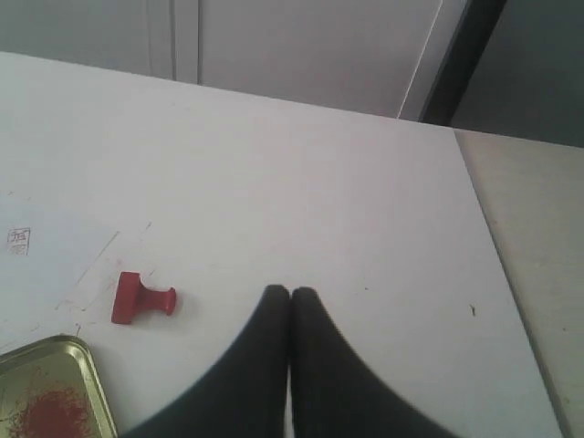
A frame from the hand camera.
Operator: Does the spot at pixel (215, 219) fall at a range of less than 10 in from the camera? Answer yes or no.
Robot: no
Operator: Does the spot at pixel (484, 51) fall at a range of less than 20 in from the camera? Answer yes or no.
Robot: no
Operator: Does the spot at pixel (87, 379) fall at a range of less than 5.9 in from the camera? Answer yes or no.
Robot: no
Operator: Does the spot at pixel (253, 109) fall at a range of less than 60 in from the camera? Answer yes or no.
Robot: yes
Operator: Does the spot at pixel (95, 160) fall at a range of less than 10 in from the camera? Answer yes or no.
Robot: no
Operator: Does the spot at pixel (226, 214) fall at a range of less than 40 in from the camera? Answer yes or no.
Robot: yes
